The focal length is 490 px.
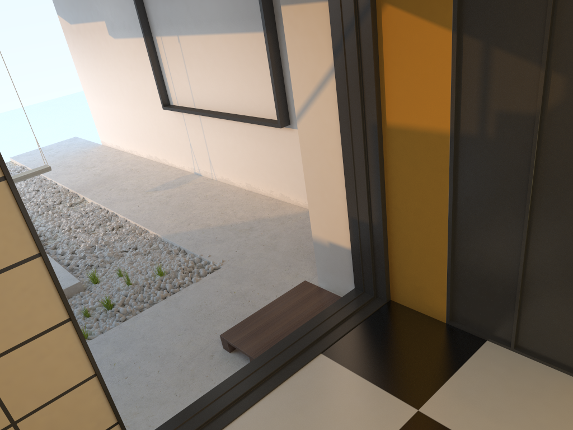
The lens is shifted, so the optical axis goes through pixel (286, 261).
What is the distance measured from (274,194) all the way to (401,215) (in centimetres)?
234

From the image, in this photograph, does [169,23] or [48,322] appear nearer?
[48,322]

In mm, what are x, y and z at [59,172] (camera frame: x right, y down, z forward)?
(-3012, -1181, 6557)

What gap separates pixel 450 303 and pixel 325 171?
0.99 metres

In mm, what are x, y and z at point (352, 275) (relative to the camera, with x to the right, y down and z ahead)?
(405, 83, 3042)

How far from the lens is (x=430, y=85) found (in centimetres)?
208

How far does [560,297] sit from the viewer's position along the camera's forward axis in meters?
2.09

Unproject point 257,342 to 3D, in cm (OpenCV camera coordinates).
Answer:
(-16, 45, 277)

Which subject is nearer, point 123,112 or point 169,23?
point 169,23

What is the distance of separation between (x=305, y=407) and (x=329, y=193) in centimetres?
123

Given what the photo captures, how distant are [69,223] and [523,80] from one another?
4.45 metres

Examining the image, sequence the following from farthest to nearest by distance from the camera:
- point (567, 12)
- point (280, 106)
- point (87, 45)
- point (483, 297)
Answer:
point (87, 45) → point (280, 106) → point (483, 297) → point (567, 12)

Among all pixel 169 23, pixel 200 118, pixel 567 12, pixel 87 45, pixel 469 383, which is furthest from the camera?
pixel 87 45

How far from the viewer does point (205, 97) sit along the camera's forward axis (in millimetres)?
4826

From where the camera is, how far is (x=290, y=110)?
4.03 m

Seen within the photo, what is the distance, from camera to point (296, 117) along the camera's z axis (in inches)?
110

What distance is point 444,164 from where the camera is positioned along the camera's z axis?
2205 mm

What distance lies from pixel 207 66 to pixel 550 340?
12.2 ft

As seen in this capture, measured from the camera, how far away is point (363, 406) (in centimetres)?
223

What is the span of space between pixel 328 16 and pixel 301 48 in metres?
0.25

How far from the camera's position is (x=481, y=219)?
7.26 ft

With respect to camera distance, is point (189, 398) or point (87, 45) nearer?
point (189, 398)

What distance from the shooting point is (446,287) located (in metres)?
2.52
